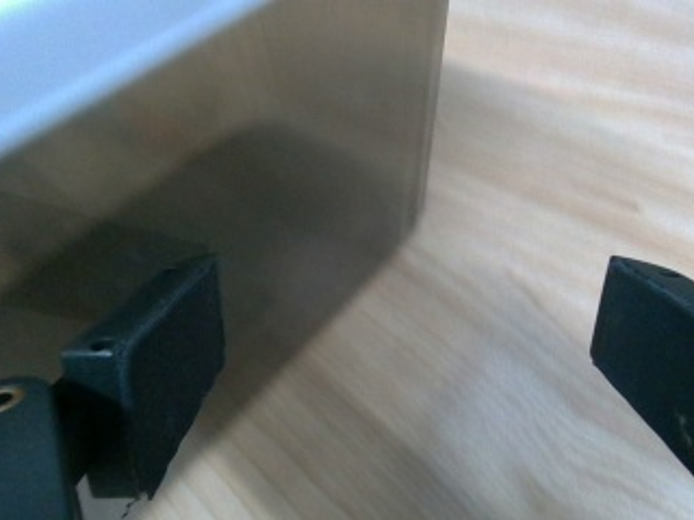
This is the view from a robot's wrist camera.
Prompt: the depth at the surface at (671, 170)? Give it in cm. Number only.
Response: 19.3

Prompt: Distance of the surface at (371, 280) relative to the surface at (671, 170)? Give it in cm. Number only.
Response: 13.5

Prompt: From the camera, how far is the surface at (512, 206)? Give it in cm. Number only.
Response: 19.4

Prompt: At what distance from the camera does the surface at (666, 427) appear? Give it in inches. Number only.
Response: 2.8

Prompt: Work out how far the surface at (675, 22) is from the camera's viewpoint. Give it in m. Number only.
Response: 0.258

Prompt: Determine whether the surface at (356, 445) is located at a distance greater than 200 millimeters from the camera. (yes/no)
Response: no

